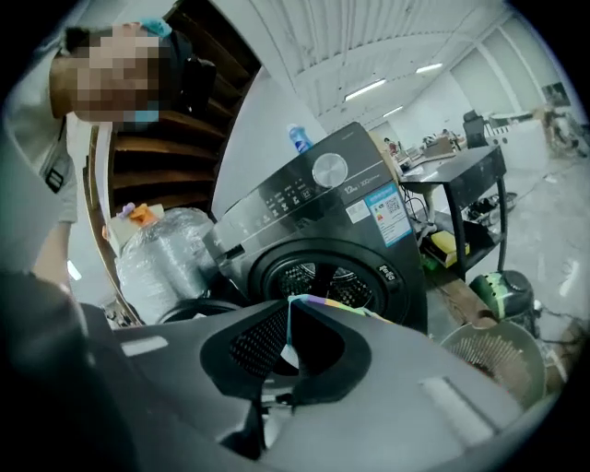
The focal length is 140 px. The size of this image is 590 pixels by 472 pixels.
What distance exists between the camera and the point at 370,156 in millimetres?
221

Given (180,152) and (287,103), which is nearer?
(180,152)

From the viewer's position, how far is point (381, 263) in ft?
0.914

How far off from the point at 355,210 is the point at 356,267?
5.44 inches

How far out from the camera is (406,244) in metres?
0.245

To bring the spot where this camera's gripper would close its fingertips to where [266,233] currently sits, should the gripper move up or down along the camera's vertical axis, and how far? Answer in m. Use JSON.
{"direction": "up", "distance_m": 0.044}

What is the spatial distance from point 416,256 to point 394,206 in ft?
0.427

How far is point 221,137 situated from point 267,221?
5.238 ft

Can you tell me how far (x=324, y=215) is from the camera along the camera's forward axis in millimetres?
276

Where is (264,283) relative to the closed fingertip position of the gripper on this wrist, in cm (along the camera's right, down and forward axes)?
(-8.8, 11.6, 31.1)

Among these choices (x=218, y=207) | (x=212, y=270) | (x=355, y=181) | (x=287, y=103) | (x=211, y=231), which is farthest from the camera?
(x=218, y=207)

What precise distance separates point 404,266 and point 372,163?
0.232 metres

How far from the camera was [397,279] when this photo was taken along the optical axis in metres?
0.278

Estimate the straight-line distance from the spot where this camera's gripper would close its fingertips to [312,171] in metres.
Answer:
0.229

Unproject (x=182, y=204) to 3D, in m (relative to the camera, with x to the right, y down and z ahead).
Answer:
(-1.162, -0.268, 1.203)

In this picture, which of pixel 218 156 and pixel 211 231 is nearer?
pixel 211 231

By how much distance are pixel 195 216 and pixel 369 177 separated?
2.554ft

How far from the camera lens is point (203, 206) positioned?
5.268 ft

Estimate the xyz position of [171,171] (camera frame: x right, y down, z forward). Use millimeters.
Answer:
(-1141, -552, 992)

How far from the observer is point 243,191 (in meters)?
1.559

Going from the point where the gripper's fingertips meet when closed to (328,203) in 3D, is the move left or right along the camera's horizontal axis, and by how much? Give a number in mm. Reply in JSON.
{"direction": "right", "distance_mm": 75}

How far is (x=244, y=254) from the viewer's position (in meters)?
0.385

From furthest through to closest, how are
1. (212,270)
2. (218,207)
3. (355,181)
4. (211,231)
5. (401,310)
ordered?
1. (218,207)
2. (212,270)
3. (211,231)
4. (401,310)
5. (355,181)

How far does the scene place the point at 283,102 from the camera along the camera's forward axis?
48.62 inches

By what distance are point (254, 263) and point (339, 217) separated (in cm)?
26.2

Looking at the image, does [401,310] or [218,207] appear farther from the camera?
[218,207]

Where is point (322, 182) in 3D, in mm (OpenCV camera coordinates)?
(51, -86, 244)
